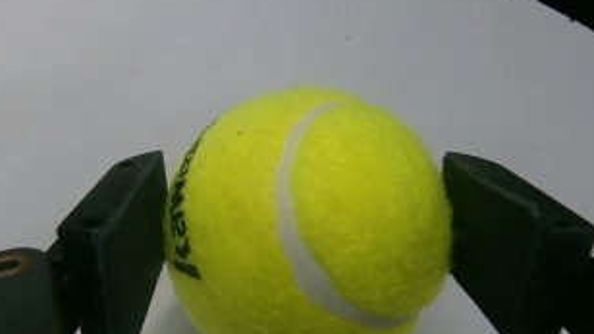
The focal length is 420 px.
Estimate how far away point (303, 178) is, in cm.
8.3
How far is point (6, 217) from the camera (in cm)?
14.2
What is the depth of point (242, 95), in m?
0.18
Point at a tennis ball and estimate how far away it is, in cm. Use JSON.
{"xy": [307, 215], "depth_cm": 8.1}
